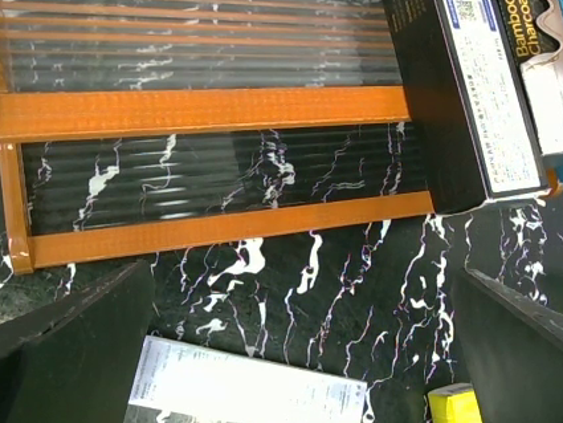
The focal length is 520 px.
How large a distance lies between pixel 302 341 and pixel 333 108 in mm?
210

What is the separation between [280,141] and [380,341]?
19.2 cm

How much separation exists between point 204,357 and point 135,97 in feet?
0.61

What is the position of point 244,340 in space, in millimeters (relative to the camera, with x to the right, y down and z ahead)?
(-28, 99, 401)

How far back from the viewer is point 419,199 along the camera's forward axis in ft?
1.50

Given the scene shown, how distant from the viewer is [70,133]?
23.5 cm

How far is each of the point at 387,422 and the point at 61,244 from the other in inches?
11.44

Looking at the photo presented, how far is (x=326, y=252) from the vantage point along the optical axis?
0.44 m

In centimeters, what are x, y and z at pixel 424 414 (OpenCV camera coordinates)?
(12.4, 17.6, 43.9)

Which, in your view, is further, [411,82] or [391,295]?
[391,295]

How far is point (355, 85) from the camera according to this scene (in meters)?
0.30

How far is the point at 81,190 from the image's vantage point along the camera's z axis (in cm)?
38.2

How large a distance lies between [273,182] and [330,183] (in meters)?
0.05

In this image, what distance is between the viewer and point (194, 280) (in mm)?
398

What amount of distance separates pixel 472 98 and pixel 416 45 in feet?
0.16

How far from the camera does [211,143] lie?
424 millimetres

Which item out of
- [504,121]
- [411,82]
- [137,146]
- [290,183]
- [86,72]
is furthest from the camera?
[290,183]

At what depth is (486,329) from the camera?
0.12 m

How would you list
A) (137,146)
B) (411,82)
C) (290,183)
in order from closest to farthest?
(411,82), (137,146), (290,183)

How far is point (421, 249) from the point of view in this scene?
473 millimetres

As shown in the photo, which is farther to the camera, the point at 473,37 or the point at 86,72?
the point at 473,37

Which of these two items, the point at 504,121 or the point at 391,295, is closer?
the point at 504,121

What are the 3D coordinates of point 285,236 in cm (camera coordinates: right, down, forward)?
(0.4, 2.1, 43.0)
